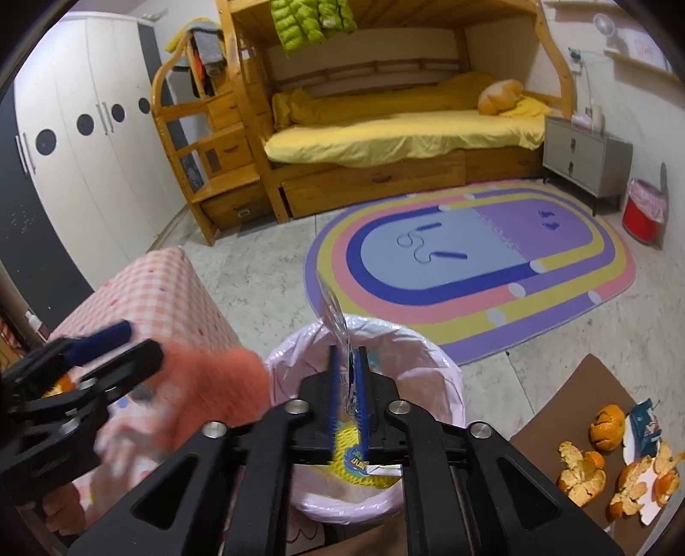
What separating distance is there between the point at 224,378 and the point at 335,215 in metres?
1.128

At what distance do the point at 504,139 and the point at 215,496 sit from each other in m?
1.540

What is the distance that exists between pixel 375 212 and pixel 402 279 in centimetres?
46.2

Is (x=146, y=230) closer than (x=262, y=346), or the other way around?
(x=262, y=346)

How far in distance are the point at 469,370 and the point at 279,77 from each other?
101.88 inches

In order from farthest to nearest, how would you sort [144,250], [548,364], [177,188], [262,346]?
[177,188] → [144,250] → [262,346] → [548,364]

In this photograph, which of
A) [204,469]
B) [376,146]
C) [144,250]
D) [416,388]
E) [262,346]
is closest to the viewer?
[204,469]

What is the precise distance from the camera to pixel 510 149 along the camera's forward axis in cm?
106.6

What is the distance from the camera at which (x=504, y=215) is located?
3.143 ft

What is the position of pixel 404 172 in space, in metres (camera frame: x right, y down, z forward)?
(0.279, -0.566, 1.148)

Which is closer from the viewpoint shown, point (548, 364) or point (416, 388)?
point (416, 388)

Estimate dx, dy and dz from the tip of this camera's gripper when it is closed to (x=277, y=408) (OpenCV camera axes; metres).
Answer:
(-0.023, 0.001, -0.052)

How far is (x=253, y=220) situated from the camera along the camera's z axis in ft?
4.574

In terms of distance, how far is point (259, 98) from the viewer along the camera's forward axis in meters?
1.368

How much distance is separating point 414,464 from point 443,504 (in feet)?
0.049

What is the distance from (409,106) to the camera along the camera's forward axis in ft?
5.411

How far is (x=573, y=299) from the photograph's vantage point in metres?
0.594

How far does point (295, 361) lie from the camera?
355 mm

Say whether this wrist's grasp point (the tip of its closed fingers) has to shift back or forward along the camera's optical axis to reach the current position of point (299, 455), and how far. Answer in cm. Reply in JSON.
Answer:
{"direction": "back", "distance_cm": 6.4}

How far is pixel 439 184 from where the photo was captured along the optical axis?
119.9cm

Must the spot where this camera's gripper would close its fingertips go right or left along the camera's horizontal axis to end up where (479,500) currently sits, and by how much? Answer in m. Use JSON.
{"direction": "right", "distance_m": 0.032}

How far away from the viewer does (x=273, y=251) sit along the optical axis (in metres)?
1.099

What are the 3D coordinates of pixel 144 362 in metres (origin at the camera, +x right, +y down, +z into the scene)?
(-0.096, 0.034, 0.095)

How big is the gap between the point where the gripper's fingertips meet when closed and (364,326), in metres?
0.237

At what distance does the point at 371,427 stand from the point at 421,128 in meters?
1.306

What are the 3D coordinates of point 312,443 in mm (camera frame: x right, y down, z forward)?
(-10, 44, 67)
